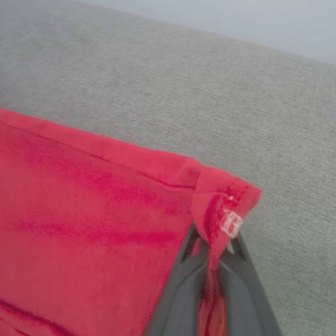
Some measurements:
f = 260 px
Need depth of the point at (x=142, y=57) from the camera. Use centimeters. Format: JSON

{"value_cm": 29.3}

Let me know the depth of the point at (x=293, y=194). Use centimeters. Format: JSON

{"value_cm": 19.2}

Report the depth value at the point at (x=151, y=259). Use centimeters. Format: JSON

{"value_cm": 16.8}

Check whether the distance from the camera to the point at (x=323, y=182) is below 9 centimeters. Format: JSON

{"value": false}

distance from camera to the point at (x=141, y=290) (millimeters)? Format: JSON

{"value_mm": 163}

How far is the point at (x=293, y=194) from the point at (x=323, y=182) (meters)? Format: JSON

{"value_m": 0.028}

